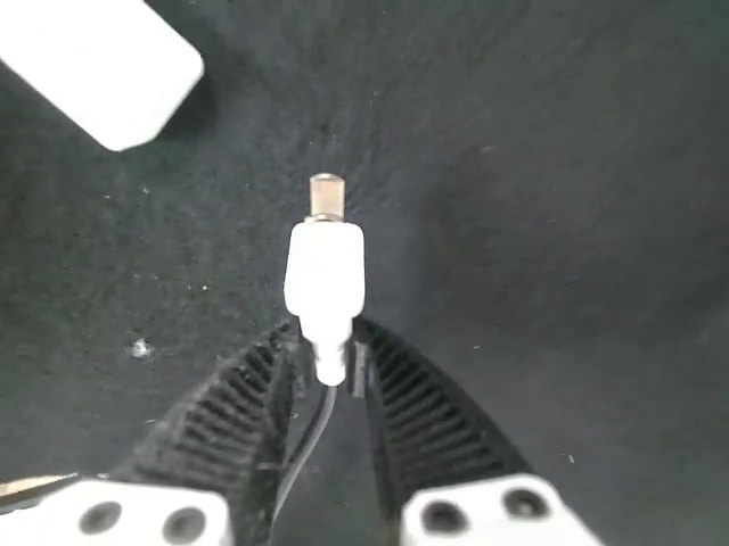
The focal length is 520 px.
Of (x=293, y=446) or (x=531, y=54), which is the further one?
(x=293, y=446)

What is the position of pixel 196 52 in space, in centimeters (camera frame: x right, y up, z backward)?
(-4.2, 5.5, -13.5)

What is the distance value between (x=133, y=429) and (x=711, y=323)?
202 mm

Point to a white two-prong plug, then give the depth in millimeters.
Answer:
[325,267], 111 millimeters

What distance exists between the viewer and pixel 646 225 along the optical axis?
15.8 cm

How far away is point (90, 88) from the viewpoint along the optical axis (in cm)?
12.4

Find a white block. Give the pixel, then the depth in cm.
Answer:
(104, 68), 12.2 cm

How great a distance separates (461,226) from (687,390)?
10.4cm

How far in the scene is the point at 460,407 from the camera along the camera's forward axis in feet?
0.318

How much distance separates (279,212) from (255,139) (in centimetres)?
2.2

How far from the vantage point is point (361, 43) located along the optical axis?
137 mm

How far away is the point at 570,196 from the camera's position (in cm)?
15.4

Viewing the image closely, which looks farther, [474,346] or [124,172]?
[474,346]

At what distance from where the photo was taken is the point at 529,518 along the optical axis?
0.075 metres

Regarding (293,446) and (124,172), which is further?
(293,446)

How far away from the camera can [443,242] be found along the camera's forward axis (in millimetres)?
160

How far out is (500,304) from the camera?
16.8 cm

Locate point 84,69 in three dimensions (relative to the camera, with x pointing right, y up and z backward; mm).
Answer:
(-64, 46, -122)

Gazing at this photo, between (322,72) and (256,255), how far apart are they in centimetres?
5.8
